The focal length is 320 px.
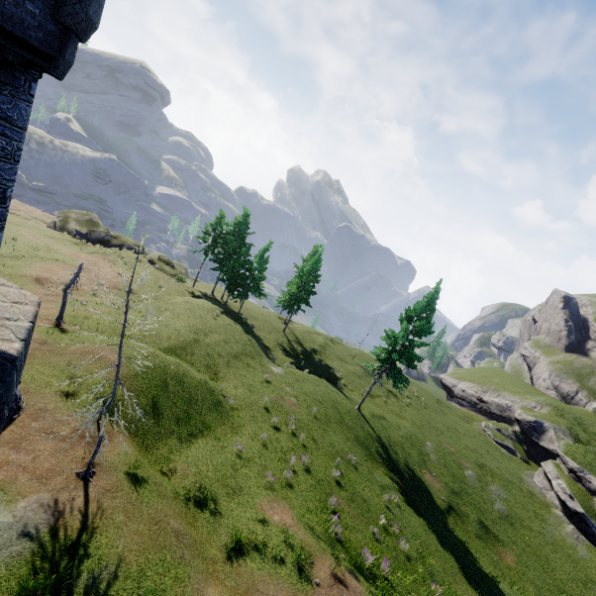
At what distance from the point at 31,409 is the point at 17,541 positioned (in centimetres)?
558

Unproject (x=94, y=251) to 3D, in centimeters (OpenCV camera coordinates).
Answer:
(-2959, -665, 4568)

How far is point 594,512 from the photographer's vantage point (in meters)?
31.9

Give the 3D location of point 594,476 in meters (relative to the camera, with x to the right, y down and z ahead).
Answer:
(31.20, 18.85, 33.75)

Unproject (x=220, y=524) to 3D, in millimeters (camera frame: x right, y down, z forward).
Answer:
(-3410, 9895, 13833)

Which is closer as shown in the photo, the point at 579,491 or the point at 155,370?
the point at 155,370

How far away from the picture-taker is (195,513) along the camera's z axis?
541 inches

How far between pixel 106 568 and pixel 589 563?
40.3 m

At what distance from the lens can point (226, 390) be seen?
24.4 m

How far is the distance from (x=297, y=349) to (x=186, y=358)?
21.7 metres

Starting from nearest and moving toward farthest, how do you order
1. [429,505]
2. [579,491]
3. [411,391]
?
[429,505], [579,491], [411,391]

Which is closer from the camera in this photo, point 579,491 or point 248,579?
point 248,579

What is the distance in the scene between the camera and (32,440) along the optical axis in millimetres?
11909

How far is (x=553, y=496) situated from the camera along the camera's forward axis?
115 ft

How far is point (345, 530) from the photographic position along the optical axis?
681 inches

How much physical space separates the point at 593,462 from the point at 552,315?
138 feet

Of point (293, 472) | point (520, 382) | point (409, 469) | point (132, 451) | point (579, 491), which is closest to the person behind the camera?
point (132, 451)

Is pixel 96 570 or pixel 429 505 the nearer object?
pixel 96 570

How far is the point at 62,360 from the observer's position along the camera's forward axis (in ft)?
54.2

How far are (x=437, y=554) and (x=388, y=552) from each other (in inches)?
245

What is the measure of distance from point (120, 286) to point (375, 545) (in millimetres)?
34126

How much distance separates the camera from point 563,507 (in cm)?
3369

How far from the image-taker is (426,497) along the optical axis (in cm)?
2742
